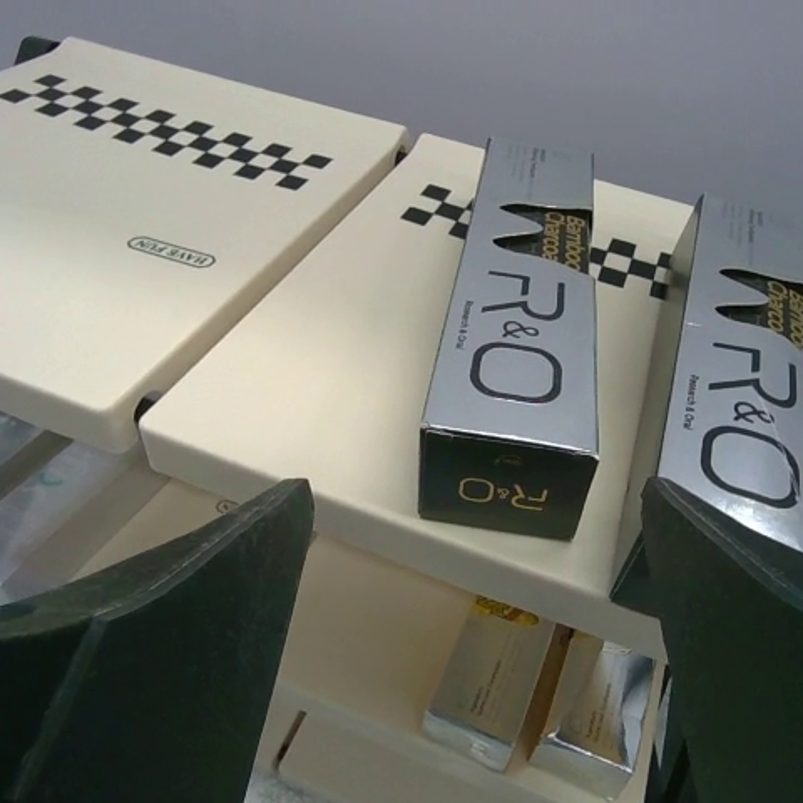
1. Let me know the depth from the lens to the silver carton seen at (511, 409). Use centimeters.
about 18 centimeters
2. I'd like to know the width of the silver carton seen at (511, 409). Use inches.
about 2 inches
